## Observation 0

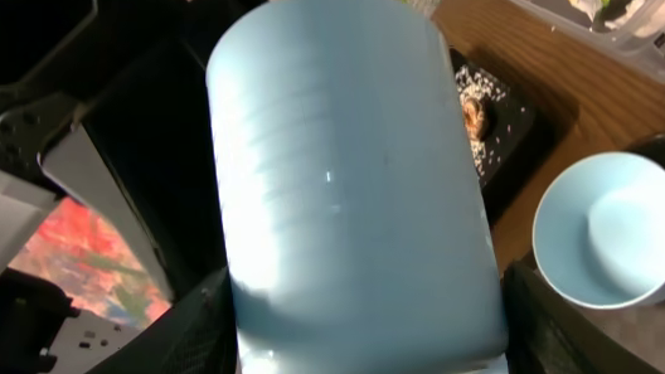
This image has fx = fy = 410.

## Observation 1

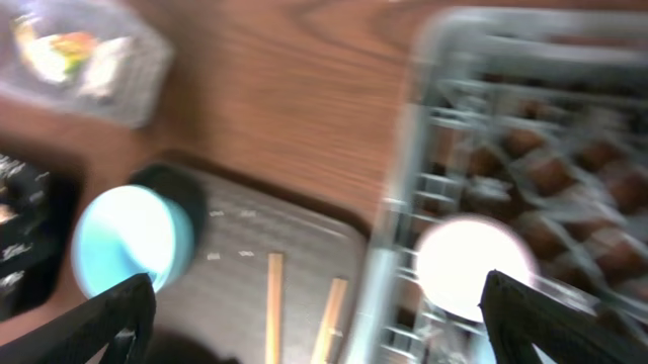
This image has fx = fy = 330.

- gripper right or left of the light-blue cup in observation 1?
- Right.
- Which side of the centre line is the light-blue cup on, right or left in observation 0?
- Right.
